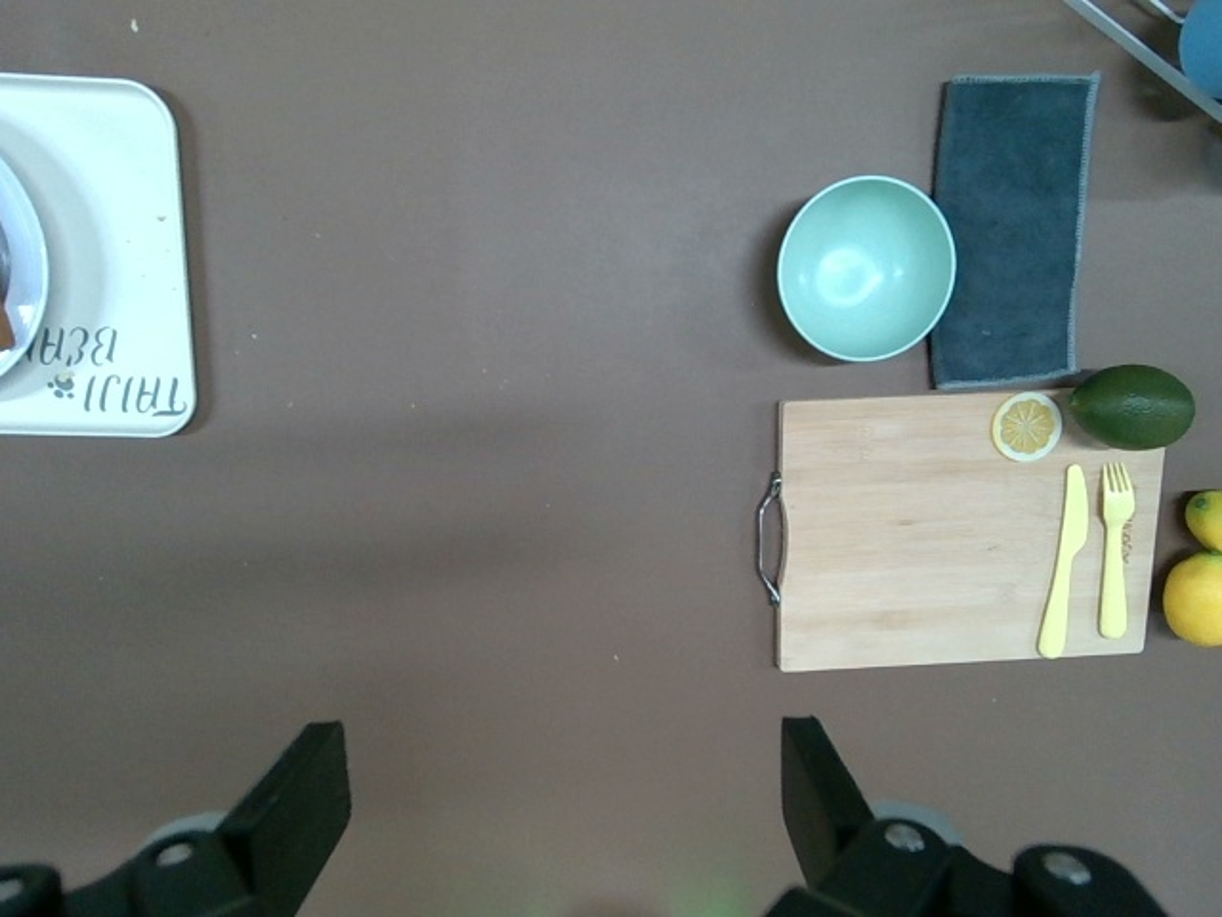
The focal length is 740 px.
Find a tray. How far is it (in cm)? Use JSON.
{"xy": [90, 144], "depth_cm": 54.4}
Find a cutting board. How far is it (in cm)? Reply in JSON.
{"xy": [919, 558], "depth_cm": 62.5}
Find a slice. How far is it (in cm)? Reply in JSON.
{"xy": [1024, 421], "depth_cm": 60.4}
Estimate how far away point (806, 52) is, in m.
0.556
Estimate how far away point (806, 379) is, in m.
0.603
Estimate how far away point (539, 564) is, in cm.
62.2
